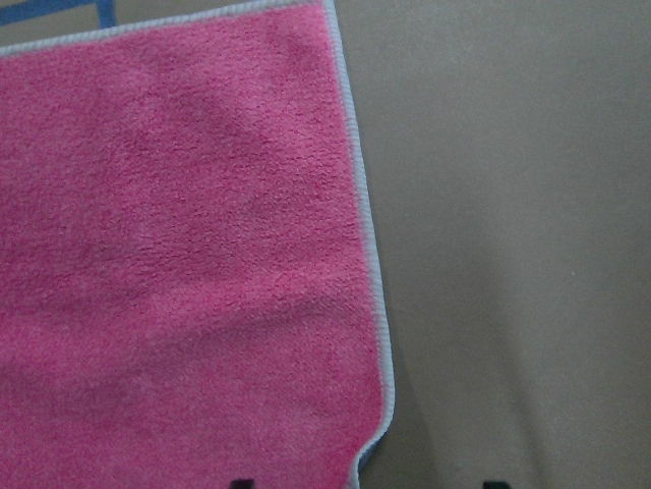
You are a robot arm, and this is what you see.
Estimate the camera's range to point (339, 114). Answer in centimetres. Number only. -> 22.4
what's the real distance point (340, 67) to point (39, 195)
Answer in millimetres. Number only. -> 162
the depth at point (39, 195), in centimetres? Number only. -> 23.4
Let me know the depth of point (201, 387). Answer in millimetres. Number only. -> 216
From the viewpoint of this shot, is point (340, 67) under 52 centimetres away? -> Yep.
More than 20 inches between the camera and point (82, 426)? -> Nope.
